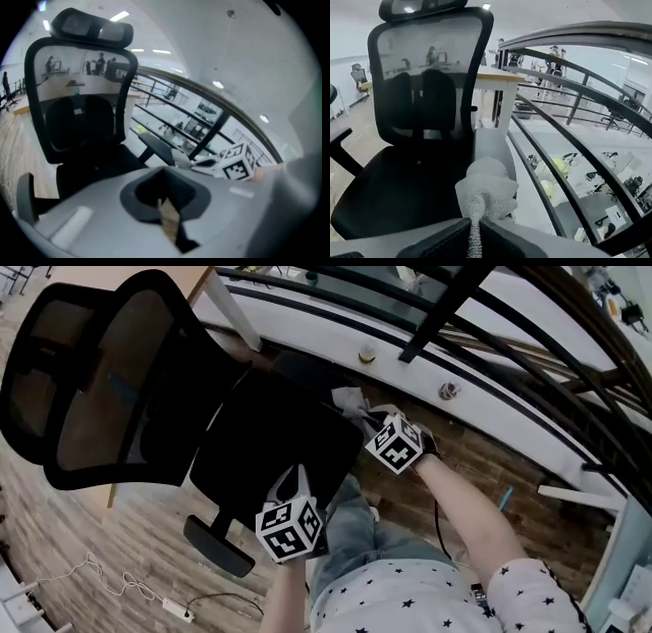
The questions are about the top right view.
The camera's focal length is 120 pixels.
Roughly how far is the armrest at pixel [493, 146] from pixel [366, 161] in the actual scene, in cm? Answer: 147.6 centimetres.
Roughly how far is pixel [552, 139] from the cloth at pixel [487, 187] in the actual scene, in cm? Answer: 178.4 centimetres.
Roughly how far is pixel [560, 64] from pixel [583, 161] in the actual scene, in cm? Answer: 223.9 centimetres.
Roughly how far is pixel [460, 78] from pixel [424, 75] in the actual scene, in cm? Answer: 13.4 centimetres.
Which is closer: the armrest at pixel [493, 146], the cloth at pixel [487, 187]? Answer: The cloth.
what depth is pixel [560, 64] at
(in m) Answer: 1.459 metres.
